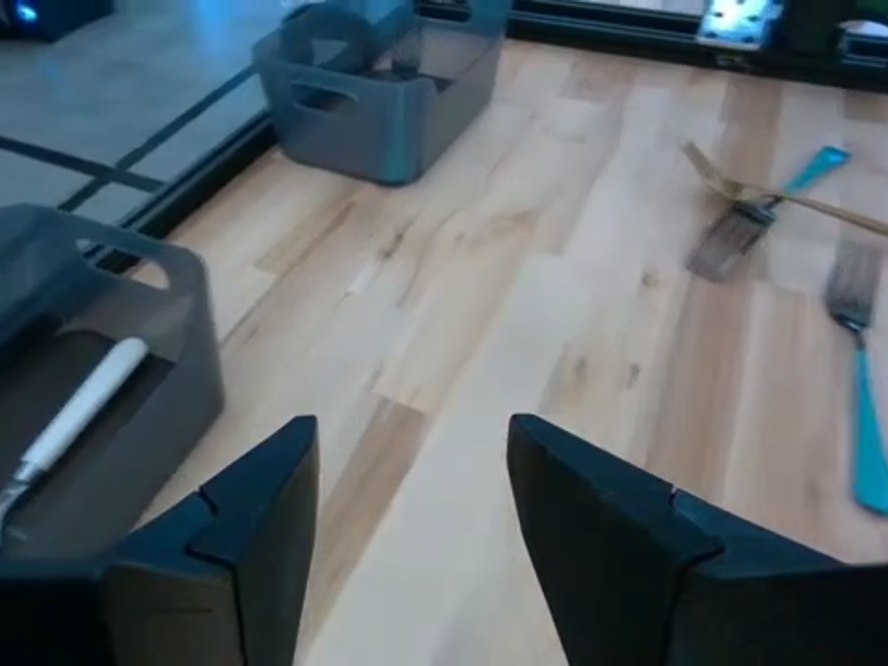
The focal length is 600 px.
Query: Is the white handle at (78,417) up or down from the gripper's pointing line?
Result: down
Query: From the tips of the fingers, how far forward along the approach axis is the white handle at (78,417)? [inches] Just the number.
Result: 6.6
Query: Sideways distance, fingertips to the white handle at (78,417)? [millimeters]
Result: left 149
